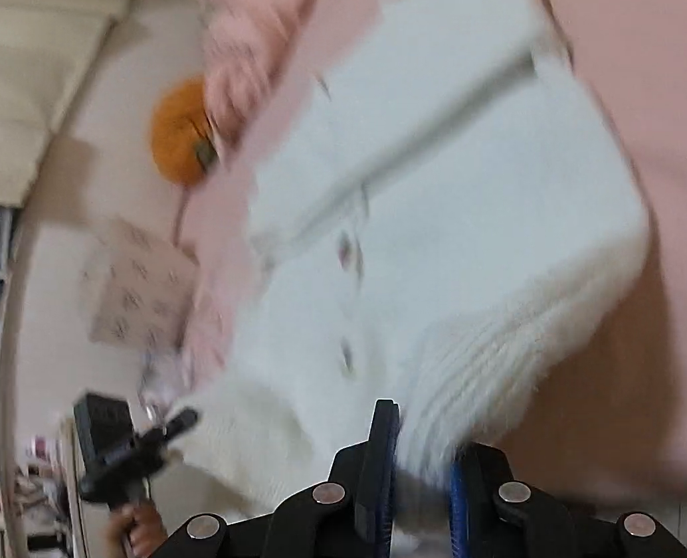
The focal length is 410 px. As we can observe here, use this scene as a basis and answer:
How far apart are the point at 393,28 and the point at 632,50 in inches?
11.84

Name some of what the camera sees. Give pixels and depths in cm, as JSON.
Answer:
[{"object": "orange round cushion", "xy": [179, 145], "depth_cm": 105.9}, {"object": "cardigan", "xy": [452, 183], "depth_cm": 27.2}]

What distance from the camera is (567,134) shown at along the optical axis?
18.9 cm

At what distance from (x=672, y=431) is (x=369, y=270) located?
0.834 ft

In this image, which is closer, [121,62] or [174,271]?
[174,271]

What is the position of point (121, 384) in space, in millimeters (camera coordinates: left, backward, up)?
(699, -1104, -304)

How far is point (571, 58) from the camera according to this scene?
20.2 centimetres

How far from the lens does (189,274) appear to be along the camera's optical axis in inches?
39.81

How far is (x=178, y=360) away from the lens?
3.253 ft

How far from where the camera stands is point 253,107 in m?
0.873

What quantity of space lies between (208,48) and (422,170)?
1087 millimetres

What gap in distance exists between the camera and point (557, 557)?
47 mm

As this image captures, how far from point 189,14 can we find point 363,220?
6.036 ft

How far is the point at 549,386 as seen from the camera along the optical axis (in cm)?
18.1

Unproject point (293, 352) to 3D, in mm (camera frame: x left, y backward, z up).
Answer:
(53, -421, -75)

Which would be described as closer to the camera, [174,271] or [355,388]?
[355,388]

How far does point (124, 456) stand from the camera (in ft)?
1.082

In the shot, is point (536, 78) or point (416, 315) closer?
point (536, 78)
